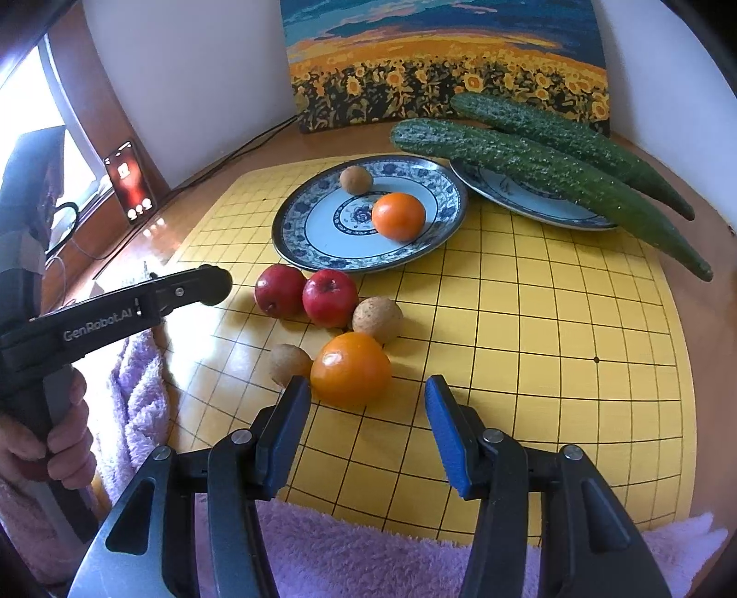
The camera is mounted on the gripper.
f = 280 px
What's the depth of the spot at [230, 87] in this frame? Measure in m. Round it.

Estimated at 0.35m.

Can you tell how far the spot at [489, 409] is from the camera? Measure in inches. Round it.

Looks like 5in.

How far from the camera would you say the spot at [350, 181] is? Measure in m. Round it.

It's roughly 0.21m from the lens.

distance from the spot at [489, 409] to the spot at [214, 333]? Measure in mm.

Around 175mm.

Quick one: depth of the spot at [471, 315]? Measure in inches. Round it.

The spot at [471, 315] sits about 6in away.

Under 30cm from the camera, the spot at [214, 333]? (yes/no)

Yes

